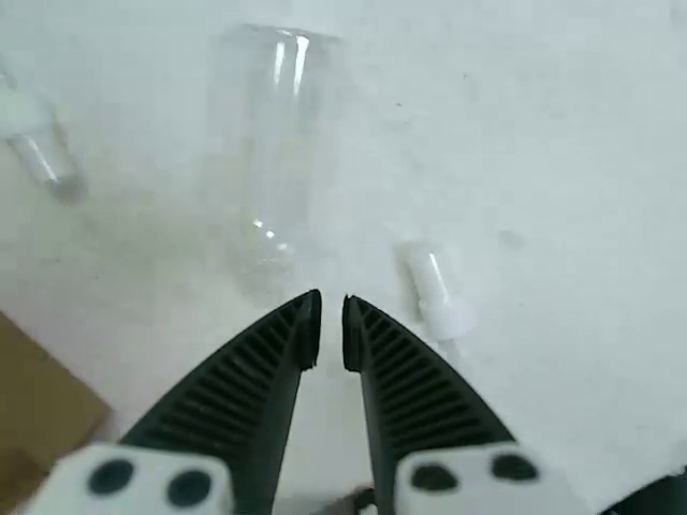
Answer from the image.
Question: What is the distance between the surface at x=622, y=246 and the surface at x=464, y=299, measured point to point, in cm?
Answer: I get 7.2 cm.

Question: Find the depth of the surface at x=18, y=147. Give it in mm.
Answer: Approximately 222 mm.

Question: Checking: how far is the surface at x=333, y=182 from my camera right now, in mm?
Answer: Looks like 218 mm.

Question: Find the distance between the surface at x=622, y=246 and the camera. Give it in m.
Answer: About 0.218 m from the camera.

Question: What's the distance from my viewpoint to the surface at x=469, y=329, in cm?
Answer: Maybe 23.8 cm.

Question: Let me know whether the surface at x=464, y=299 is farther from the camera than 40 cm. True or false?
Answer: False

